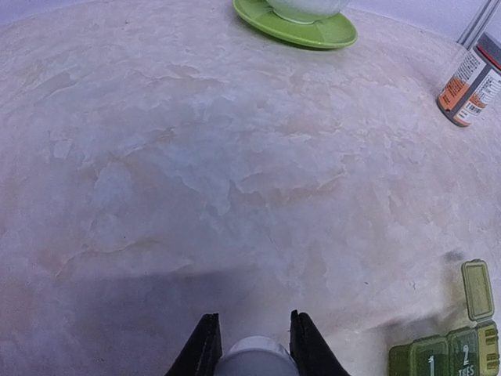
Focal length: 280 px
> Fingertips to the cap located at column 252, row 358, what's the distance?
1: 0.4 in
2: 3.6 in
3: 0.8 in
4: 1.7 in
3
